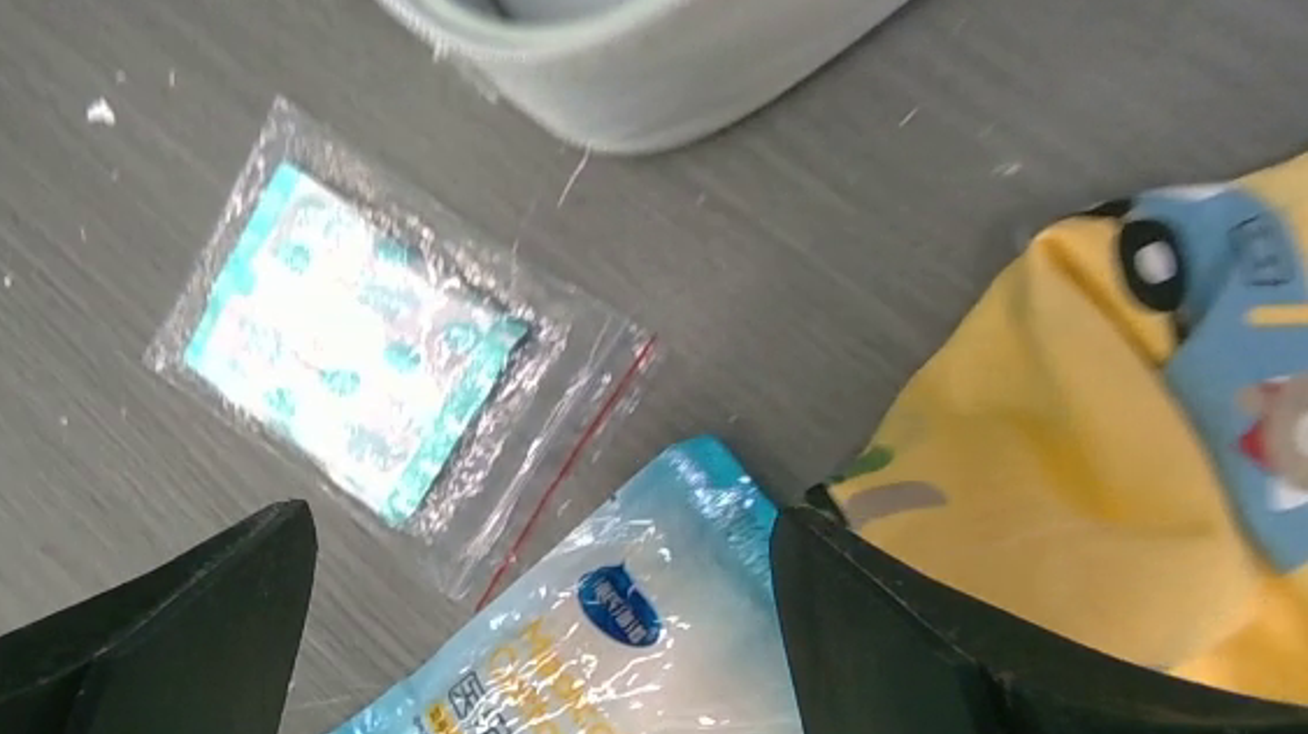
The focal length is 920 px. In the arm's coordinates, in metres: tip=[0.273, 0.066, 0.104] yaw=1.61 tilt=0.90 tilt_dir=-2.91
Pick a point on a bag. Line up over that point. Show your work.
Bag: pixel (640, 22)
Going straight down, the gripper lands at: (625, 487)
Gap right in the image ≈ 0.016 m
Gap up in the image ≈ 0.083 m
Image right, in the arm's axes = (cos(yaw), sin(yaw)) = (cos(1.61), sin(1.61)) = (-0.039, 0.999)
Image up, in the arm's axes = (-sin(yaw), cos(yaw)) = (-0.999, -0.039)
Move = gap right × image right + gap up × image up = 0.016 × (-0.039, 0.999) + 0.083 × (-0.999, -0.039) = (-0.084, 0.013) m
Goal = tip + move = (0.273, 0.066) + (-0.084, 0.013) = (0.189, 0.079) m
Length of the move = √((-0.084)² + 0.013²) = 0.085 m
Already lined up (within 0.02 m)? 0.085 ≥ 0.02, so no
